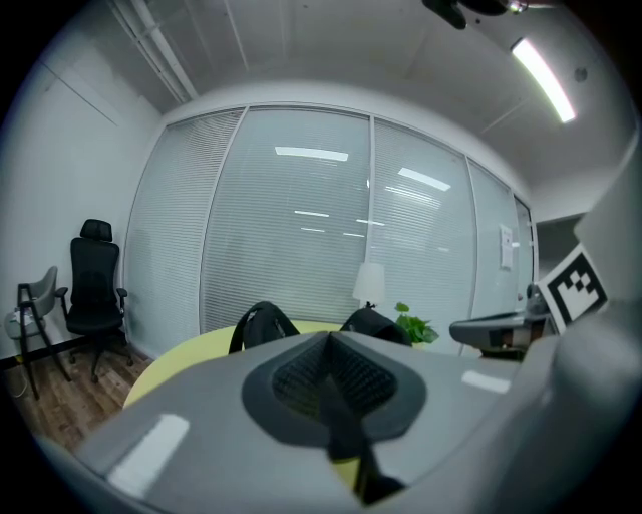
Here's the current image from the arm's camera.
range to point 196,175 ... 90 cm
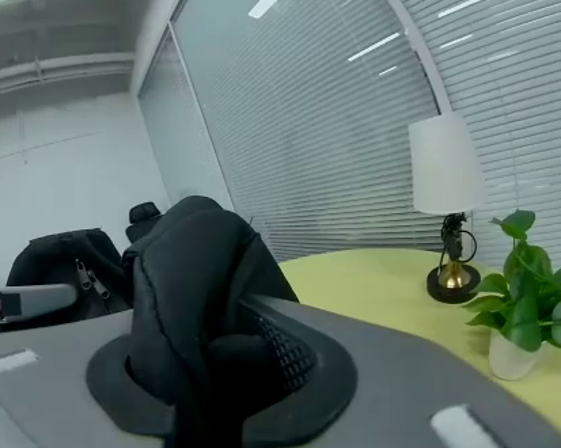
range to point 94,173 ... 152 cm
